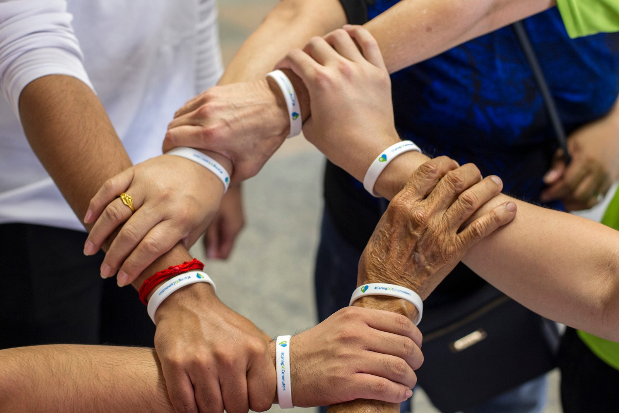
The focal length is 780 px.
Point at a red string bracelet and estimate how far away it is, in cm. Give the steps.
Position in the image: (166, 276)
Edge pixels: (138, 292), (198, 260)
Size in the image = sqrt((198 - 138)**2 + (292 - 260)**2) = 68 px
Physical size ~ 6.4 cm
Distance = focal length * physical size / size in the image = 780 * 6.4 / 68 = 73.4 cm
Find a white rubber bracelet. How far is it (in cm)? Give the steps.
Position in the image: (283, 371)
Edge pixels: (281, 335), (285, 408)
Size in the image = sqrt((285 - 281)**2 + (408 - 335)**2) = 73 px
Physical size ~ 6.4 cm
Distance = focal length * physical size / size in the image = 780 * 6.4 / 73 = 68.4 cm
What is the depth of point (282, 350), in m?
0.693
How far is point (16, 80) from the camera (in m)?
0.778
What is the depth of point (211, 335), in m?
0.691
